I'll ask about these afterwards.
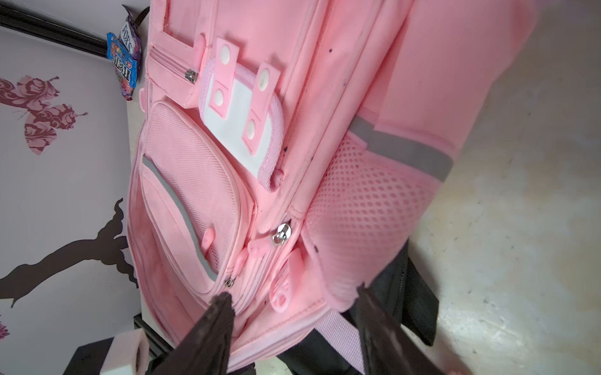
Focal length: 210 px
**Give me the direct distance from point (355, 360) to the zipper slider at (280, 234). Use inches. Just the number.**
3.2

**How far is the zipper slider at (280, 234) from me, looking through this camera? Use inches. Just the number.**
6.0

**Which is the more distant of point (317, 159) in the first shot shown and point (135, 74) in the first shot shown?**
point (135, 74) in the first shot shown

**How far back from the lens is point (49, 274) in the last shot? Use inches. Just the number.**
19.4

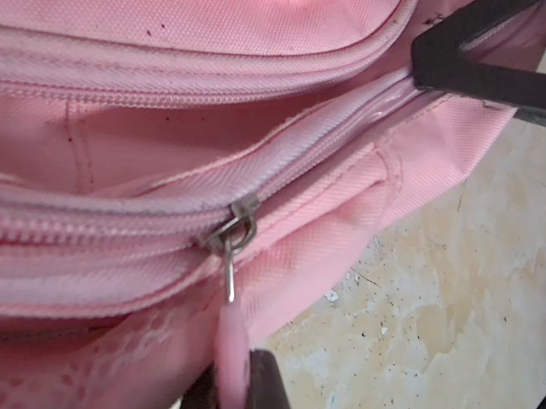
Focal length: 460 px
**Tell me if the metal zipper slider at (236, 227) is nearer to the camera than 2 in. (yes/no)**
no

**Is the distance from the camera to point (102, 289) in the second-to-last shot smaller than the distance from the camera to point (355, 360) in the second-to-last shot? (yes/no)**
no

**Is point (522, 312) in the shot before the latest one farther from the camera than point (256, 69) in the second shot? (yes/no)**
yes

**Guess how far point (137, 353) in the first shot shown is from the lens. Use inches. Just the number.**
7.0

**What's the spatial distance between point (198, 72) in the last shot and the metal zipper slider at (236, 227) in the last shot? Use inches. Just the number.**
1.3

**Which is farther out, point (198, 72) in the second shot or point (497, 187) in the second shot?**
point (497, 187) in the second shot

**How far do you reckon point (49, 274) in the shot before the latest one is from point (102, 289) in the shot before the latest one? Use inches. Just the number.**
4.5

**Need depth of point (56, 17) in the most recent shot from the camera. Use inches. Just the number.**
3.2

